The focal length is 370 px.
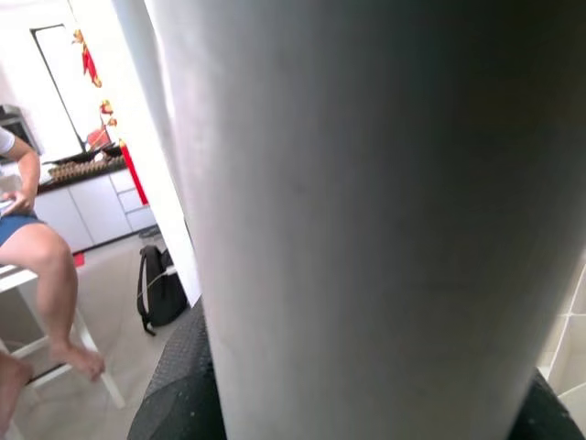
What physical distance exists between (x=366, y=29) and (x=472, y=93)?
14 mm

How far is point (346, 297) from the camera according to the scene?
0.053 metres

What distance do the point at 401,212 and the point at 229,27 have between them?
0.032m

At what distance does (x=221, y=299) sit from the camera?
6.4 centimetres

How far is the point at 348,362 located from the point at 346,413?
0.44 inches

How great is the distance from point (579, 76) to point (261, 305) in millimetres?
53

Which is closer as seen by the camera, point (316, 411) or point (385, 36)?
point (385, 36)

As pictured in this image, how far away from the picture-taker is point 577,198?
0.156ft

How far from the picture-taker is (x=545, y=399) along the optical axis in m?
0.062

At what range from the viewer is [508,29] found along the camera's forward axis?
3.9 centimetres

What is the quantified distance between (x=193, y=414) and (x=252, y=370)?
0.012m

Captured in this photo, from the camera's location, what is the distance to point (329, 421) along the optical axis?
0.208ft

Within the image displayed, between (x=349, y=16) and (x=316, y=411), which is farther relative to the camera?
(x=316, y=411)

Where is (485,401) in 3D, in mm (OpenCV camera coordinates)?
(32, 30, 61)

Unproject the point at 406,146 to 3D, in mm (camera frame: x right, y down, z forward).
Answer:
(14, -9, 44)

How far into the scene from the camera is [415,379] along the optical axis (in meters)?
0.057

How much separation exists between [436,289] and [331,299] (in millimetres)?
15

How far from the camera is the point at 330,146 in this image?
46 millimetres

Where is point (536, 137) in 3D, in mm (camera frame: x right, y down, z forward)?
(29, -9, 43)

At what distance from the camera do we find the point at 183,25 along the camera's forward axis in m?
0.048

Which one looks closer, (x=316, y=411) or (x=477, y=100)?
(x=477, y=100)
